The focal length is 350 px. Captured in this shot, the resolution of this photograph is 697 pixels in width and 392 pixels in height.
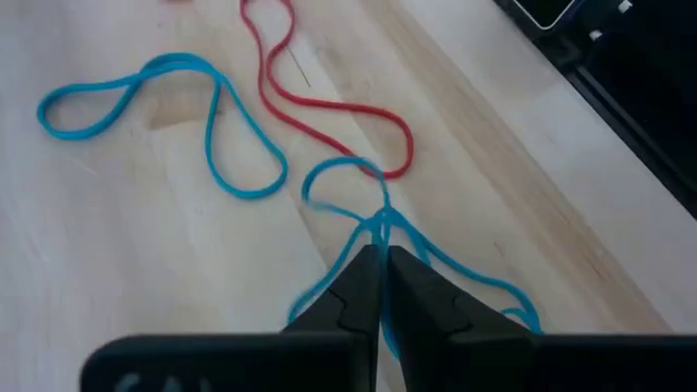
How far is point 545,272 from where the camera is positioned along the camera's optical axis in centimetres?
15.4

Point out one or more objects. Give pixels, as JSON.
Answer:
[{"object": "blue rubber band", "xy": [370, 222]}]

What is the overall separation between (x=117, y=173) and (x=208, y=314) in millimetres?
69

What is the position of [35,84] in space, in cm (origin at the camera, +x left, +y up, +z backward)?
(13.7, 5.0, -15.1)

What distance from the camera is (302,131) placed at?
0.17m

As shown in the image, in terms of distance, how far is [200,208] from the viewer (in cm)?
14.0

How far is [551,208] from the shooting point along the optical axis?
171 millimetres

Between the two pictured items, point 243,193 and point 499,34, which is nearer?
point 243,193

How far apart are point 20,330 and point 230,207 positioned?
2.97 inches

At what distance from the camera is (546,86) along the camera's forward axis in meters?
0.21

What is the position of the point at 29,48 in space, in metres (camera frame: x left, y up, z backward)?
(0.146, 0.069, -0.159)

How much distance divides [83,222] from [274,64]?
0.11 meters

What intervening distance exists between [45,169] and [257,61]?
10.2 centimetres

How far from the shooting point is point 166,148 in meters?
0.15

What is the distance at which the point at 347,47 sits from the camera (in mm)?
195

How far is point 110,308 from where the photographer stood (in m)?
0.12

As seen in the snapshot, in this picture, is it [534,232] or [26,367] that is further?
[534,232]

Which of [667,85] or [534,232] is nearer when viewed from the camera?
[534,232]
